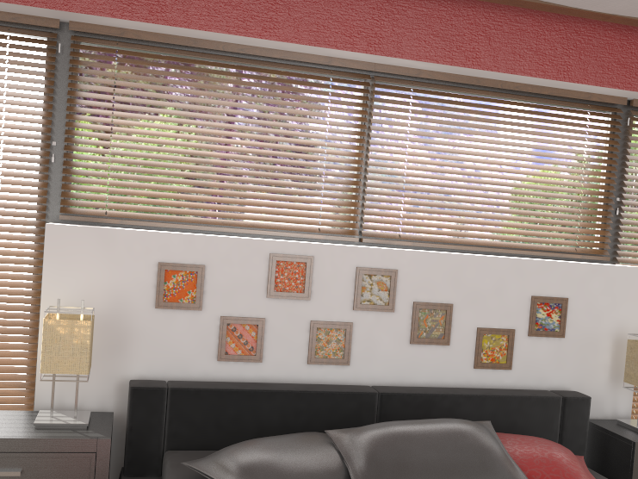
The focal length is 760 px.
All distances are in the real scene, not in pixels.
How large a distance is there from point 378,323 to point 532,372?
0.85 metres

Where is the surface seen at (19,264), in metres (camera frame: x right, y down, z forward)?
(-1.34, 0.11, 3.42)

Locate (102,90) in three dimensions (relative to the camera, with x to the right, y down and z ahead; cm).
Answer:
(-98, -67, 348)

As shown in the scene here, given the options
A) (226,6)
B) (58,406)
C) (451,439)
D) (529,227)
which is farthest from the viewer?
(529,227)

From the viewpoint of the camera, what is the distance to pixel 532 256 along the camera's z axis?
13.4 feet

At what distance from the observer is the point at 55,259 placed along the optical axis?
3.21 m

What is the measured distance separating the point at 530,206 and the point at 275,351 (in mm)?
1594

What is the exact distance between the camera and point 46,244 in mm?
3196

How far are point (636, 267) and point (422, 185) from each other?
1.17 metres

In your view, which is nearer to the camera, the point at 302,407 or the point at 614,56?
the point at 302,407

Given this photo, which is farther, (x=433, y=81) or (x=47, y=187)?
(x=433, y=81)

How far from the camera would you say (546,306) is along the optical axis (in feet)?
12.3

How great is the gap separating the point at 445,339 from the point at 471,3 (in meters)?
1.62

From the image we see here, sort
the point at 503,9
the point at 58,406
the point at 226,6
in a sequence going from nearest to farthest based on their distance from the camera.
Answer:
the point at 58,406
the point at 226,6
the point at 503,9

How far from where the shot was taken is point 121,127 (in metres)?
3.58

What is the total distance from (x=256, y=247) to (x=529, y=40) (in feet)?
5.61

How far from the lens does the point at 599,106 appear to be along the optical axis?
4.12 m

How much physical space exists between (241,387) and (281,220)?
2.85 feet

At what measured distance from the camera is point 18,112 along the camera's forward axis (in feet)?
11.2

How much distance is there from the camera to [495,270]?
369cm

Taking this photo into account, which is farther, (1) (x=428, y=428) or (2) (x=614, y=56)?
(2) (x=614, y=56)

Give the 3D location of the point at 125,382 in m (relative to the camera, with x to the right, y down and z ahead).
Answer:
(-0.84, 0.62, 3.29)

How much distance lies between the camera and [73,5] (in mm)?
3287
